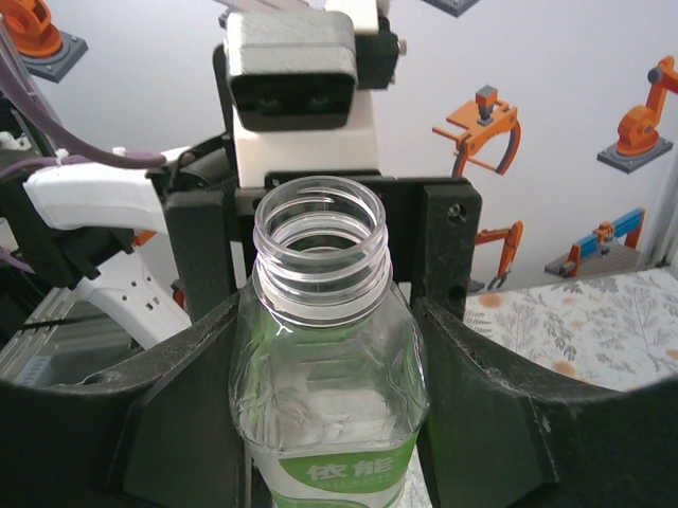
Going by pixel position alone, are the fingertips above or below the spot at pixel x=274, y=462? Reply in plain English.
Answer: The fingertips appear above the spot at pixel x=274, y=462 in the image.
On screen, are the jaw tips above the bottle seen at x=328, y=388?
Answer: Yes.
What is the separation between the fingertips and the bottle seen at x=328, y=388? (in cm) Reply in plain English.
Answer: The distance separating the bottle seen at x=328, y=388 from the fingertips is 4.0 centimeters.
